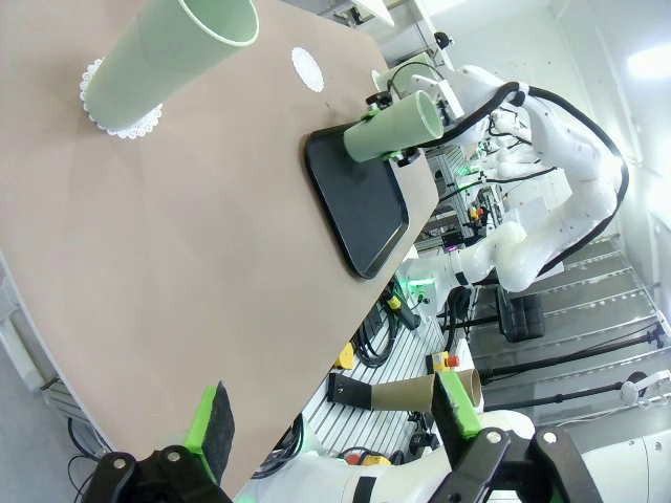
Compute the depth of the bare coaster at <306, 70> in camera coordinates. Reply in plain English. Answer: Relative to the camera, the bare coaster at <306, 70> sits at a depth of 64.6 cm.
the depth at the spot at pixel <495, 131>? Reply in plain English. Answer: Seen from the camera, the spot at pixel <495, 131> lies at a depth of 239.2 cm.
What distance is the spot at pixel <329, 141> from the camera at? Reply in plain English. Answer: The camera is separated from the spot at pixel <329, 141> by 64.9 cm.
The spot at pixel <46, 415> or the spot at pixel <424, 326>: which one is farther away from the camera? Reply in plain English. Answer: When the spot at pixel <46, 415> and the spot at pixel <424, 326> are compared by camera distance, the farther is the spot at pixel <424, 326>.
